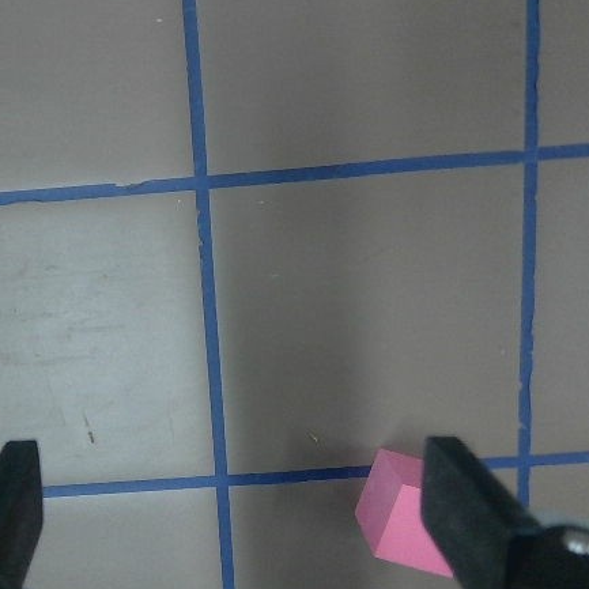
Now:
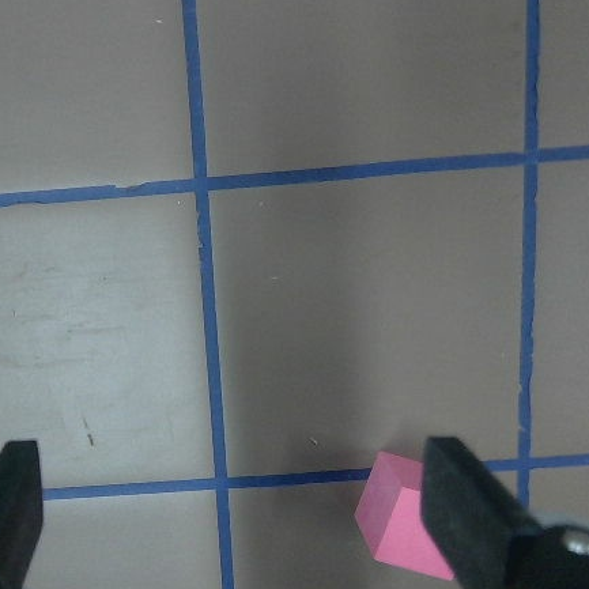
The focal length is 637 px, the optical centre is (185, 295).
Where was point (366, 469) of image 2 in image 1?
[366, 467]
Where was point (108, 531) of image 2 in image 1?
[108, 528]
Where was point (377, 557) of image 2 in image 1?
[377, 554]
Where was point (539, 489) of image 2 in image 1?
[539, 486]
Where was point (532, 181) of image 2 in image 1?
[532, 179]
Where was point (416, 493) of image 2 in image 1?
[417, 490]
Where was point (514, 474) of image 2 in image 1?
[515, 471]
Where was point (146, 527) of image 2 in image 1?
[146, 524]
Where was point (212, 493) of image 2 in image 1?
[213, 490]
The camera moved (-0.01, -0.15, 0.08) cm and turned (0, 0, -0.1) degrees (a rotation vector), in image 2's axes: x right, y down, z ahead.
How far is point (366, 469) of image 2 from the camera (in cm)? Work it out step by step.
In image 1: (366, 467)
Lens distortion: small
Corrected for the turn = (366, 467) rotated by (0, 0, 0.1) degrees = (366, 467)
Parallax in y = 467 - 469 = -2 px, too small to triangulate
Depth by eye: about 50.6 cm
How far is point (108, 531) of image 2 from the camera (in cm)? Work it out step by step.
In image 1: (108, 528)
Lens distortion: small
Corrected for the turn = (108, 528) rotated by (0, 0, 0.1) degrees = (108, 528)
Parallax in y = 528 - 531 = -3 px, too small to triangulate
Depth by eye: about 52.1 cm
